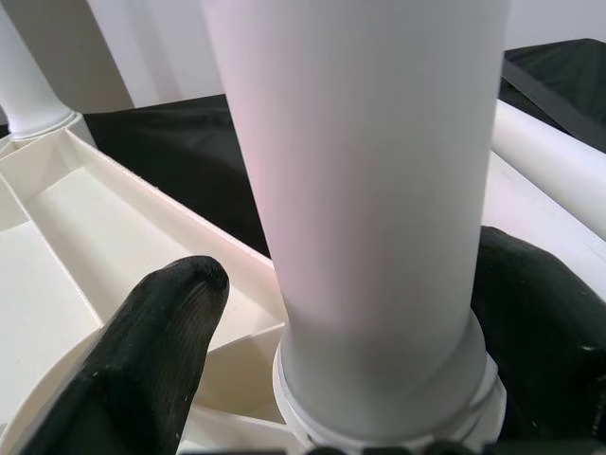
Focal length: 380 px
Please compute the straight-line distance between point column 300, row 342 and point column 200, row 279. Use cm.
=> 2.5
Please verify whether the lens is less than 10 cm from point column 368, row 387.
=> Yes.
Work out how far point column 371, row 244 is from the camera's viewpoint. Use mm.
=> 55
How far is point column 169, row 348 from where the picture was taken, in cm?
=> 6.5
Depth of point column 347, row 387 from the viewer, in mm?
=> 70
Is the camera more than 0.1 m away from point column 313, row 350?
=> No.
